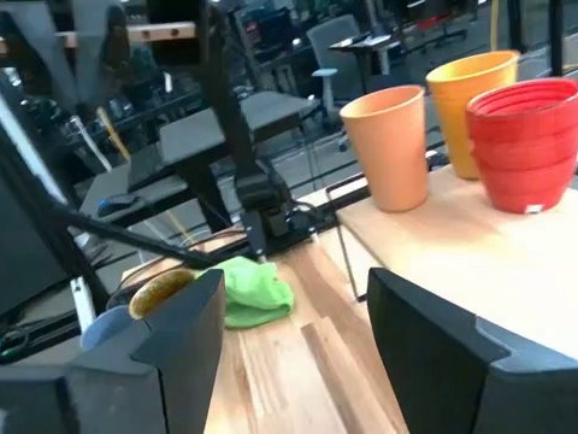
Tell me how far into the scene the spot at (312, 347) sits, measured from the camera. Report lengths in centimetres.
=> I'd say 53.5 centimetres.
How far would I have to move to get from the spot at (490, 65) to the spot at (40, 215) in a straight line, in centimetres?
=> Just about 71.5 centimetres.
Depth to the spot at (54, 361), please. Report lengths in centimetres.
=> 71.4 centimetres or so.
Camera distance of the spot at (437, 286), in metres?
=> The depth is 0.343 metres.
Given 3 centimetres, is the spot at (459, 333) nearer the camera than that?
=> No.
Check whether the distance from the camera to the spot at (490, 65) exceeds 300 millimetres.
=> Yes.
